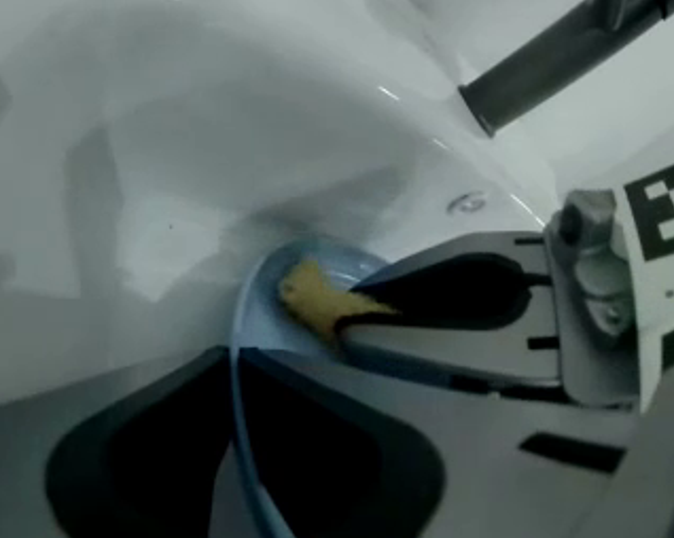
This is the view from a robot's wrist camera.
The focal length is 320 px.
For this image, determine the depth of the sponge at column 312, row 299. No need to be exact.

17 cm

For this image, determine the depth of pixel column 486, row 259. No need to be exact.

17 cm

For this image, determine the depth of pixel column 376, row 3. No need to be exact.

15 cm

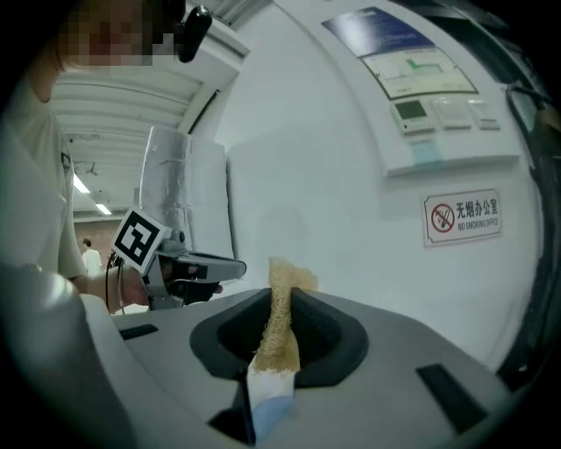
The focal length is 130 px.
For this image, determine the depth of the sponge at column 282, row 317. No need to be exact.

10 cm

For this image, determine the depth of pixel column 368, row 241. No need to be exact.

29 cm

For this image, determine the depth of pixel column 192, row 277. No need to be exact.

14 cm

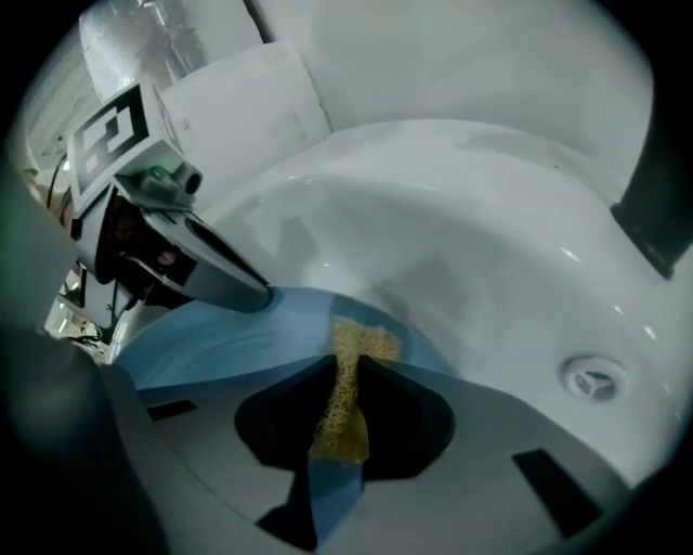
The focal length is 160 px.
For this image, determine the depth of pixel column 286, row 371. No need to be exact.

8 cm

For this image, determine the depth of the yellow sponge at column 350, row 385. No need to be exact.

10 cm

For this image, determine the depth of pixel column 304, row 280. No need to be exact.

19 cm

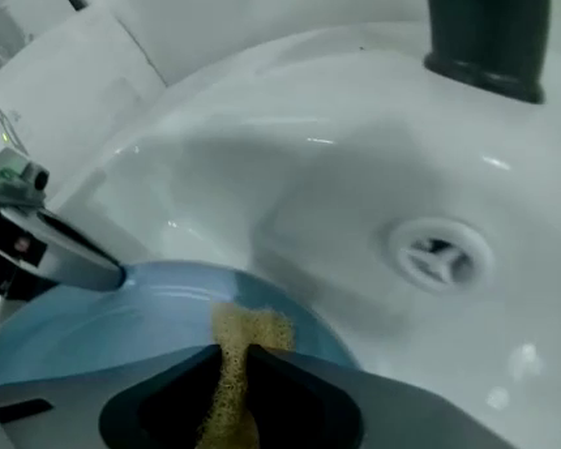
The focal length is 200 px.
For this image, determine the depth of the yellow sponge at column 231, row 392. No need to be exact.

8 cm

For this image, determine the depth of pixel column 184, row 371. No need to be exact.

6 cm

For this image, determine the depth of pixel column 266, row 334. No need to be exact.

11 cm

